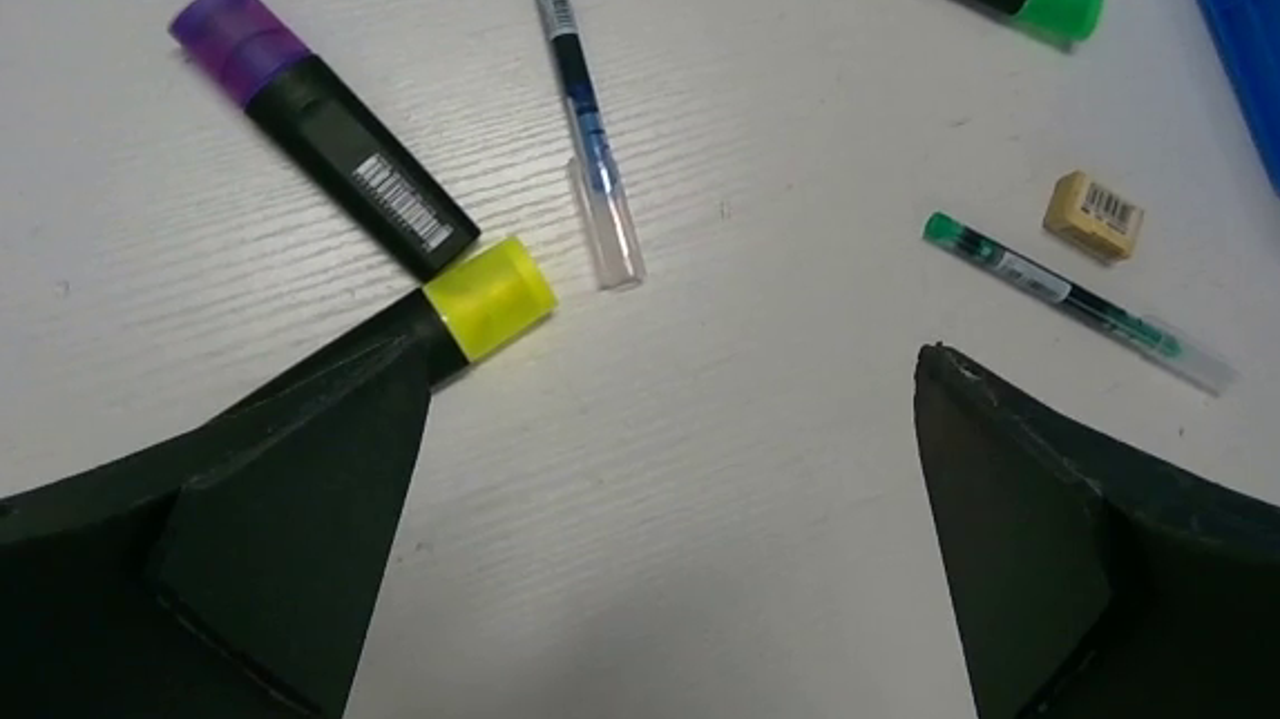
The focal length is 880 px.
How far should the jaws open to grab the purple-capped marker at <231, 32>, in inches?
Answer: 1.0 inches
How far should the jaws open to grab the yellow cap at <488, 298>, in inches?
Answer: 1.2 inches
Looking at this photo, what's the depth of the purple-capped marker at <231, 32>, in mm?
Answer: 250 millimetres
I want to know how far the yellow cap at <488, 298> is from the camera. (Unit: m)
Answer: 0.257 metres
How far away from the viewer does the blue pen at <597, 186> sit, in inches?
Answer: 11.1 inches
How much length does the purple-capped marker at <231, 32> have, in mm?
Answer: 104 millimetres
